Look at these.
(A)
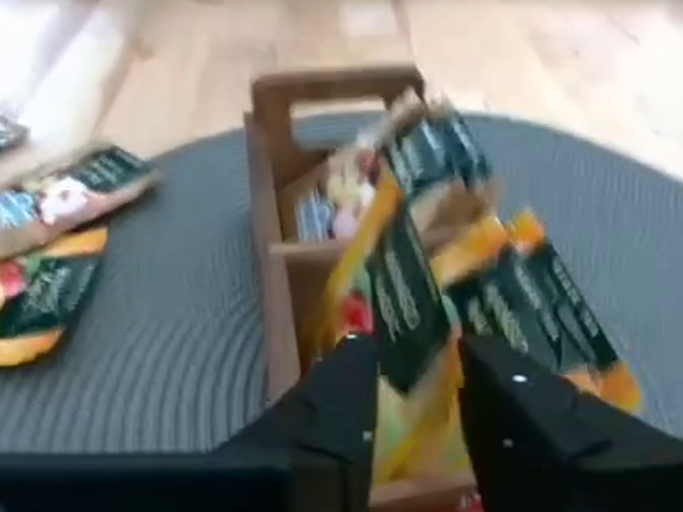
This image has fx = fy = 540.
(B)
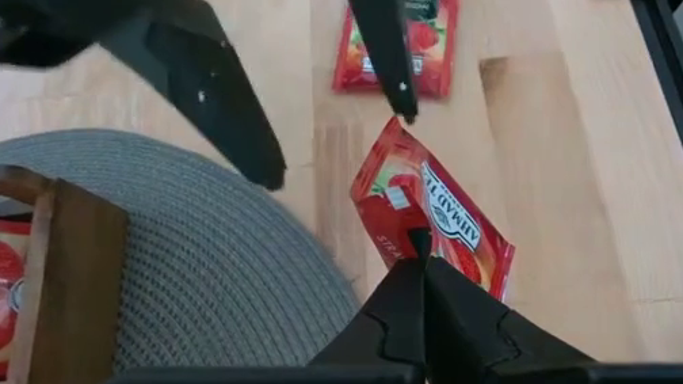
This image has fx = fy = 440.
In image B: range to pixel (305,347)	20.4 centimetres
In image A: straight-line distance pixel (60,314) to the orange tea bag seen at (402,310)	13.5 centimetres
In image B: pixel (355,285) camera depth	21.0 centimetres
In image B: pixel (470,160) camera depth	22.1 centimetres
